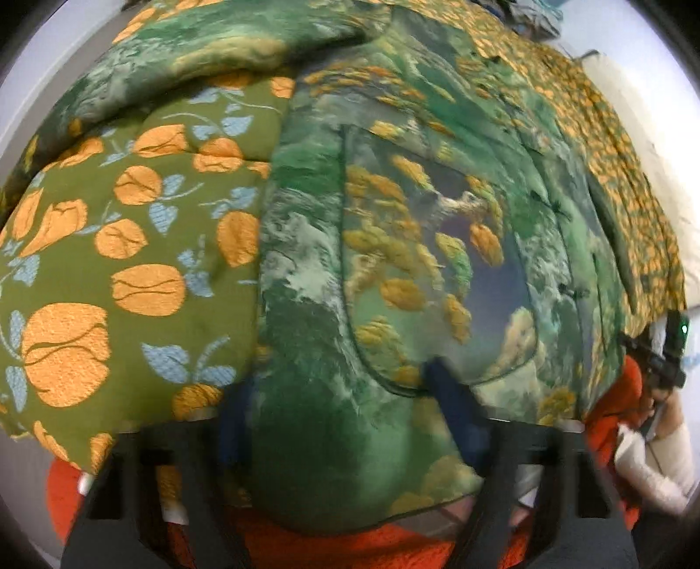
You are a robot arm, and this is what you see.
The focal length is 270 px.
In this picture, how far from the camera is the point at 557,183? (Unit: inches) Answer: Approximately 9.6 in
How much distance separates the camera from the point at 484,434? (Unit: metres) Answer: Approximately 0.066 m
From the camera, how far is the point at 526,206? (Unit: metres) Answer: Approximately 0.190 m
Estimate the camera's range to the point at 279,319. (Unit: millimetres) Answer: Approximately 93 mm
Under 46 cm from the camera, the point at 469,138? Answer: Yes
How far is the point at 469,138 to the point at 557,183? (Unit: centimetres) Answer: Approximately 16.7 cm
